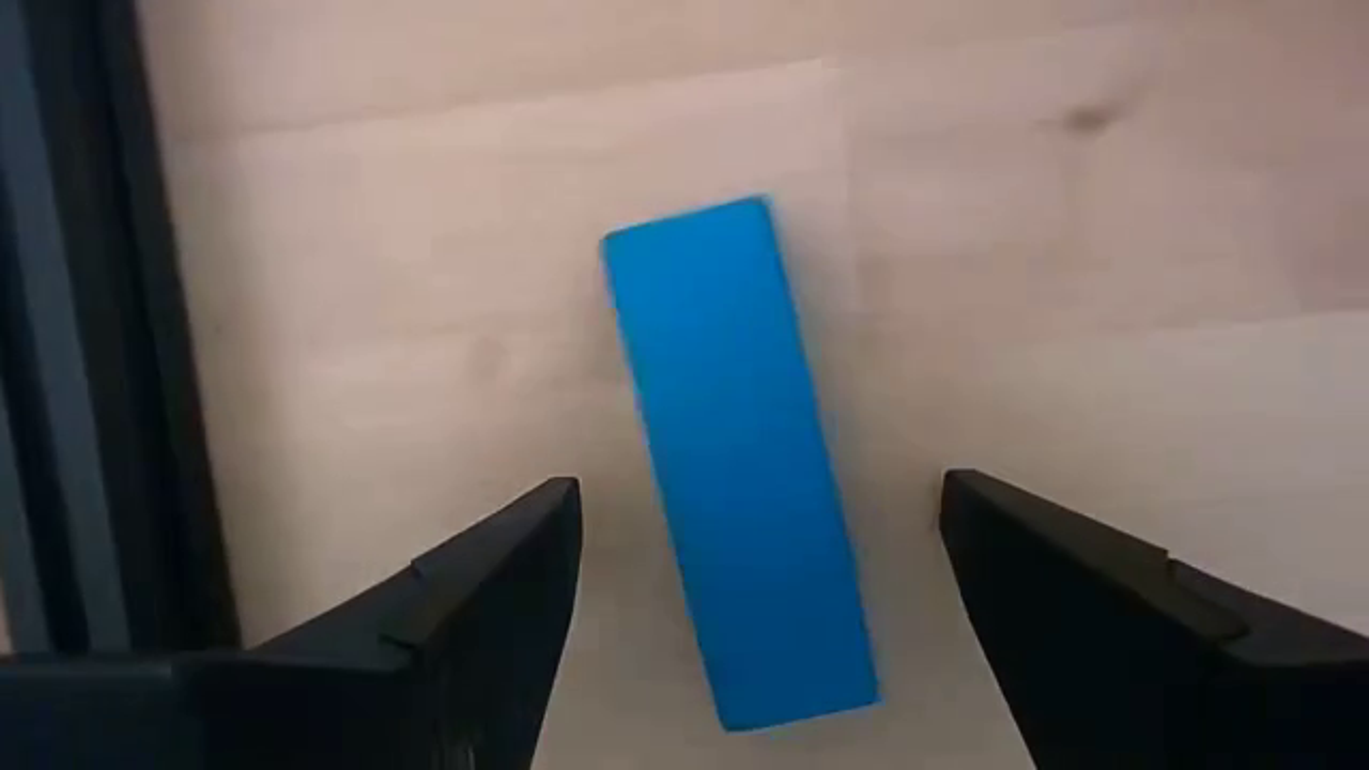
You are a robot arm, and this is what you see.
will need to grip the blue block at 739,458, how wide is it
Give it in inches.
0.9
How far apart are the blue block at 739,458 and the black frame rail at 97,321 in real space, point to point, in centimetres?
9.6
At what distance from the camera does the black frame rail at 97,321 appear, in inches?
4.0
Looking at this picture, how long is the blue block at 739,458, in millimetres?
73
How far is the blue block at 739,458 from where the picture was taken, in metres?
0.096
